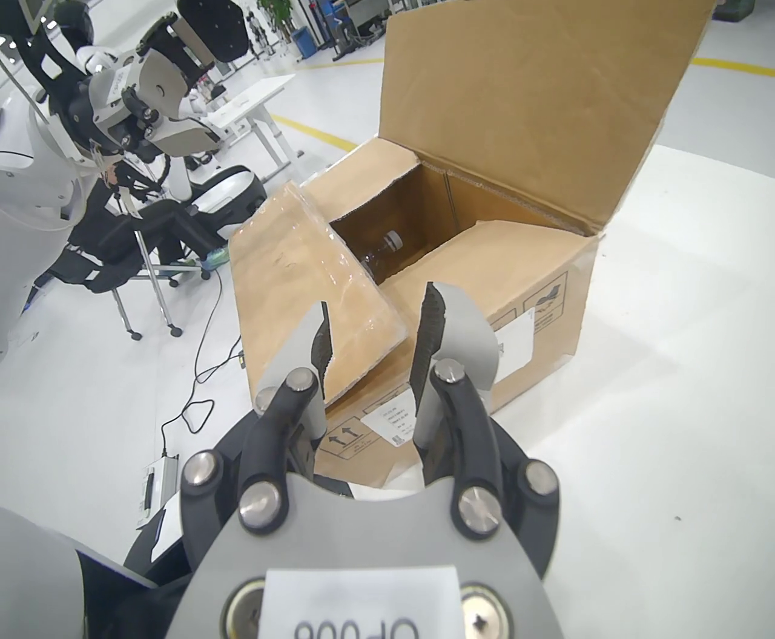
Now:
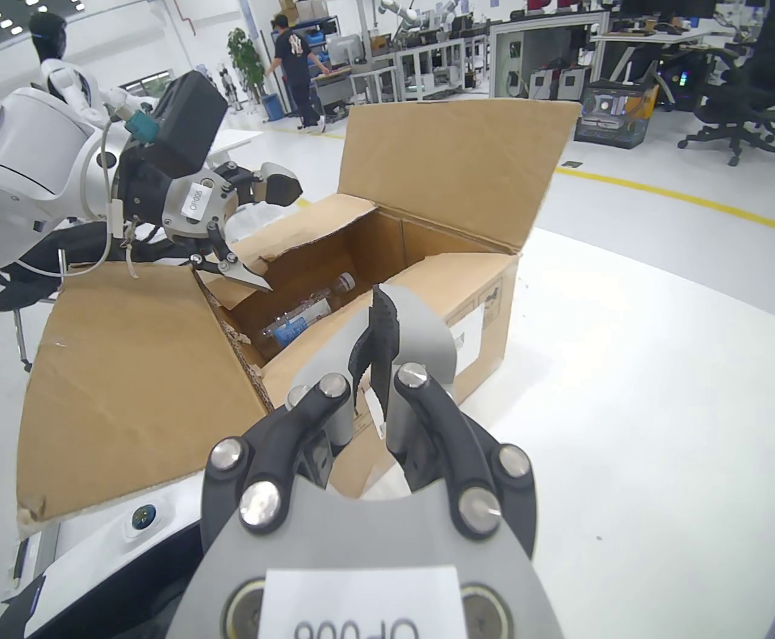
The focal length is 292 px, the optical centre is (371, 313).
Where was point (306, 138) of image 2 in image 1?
[343, 70]
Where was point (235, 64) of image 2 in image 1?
[260, 4]
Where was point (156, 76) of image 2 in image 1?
hidden
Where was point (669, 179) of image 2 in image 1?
out of view
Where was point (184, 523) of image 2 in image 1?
hidden
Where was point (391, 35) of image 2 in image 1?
out of view
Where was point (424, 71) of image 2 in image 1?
out of view
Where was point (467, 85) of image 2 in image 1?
out of view
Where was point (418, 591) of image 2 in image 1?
on the gripper
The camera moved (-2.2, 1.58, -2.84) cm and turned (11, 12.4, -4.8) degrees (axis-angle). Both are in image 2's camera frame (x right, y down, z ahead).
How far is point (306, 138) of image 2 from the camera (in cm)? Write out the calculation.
In image 1: (343, 70)
Lens distortion: too large to triangulate
Depth ≈ 421.8 cm
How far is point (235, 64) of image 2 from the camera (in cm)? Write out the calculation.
In image 1: (260, 4)
Lens distortion: too large to triangulate
Depth ≈ 535.2 cm
